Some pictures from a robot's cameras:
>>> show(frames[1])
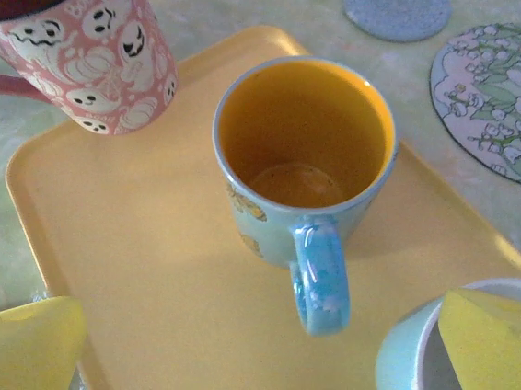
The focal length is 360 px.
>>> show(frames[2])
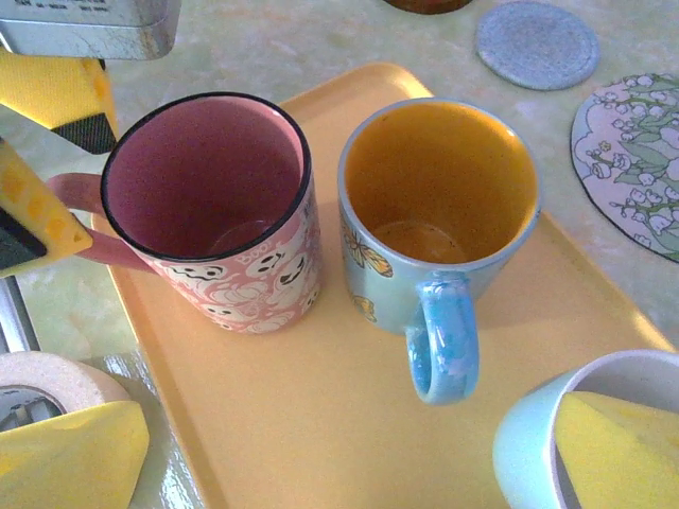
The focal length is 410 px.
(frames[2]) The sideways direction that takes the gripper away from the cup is right.
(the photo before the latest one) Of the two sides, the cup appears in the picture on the left.
